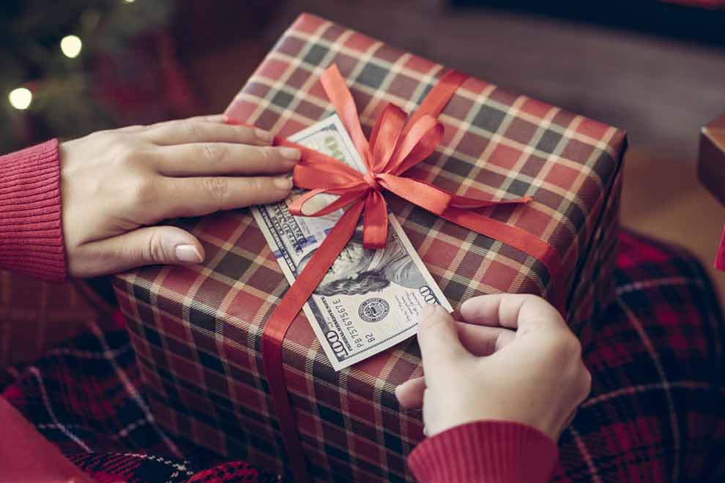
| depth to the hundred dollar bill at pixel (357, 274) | 77 cm |
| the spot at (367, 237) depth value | 77 cm |
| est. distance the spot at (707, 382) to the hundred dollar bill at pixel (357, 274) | 27 cm |
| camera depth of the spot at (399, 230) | 78 cm |
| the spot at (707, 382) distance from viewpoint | 90 cm |
